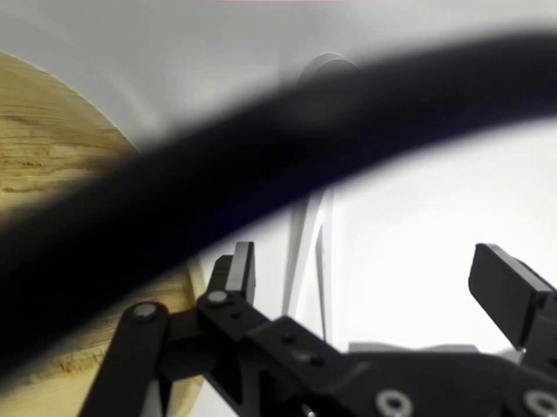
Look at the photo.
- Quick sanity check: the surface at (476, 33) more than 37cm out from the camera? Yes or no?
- No
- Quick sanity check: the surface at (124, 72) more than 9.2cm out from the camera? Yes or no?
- Yes
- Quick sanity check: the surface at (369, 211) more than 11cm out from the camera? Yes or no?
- Yes
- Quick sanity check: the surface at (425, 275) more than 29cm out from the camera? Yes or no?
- No
